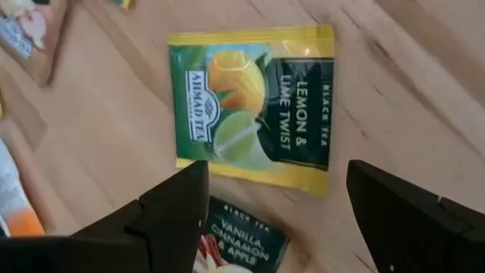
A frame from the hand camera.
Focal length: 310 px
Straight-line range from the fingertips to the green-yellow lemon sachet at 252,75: 0.044 meters.
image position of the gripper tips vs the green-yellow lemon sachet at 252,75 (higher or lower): Lower.
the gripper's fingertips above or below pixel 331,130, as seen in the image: Below.
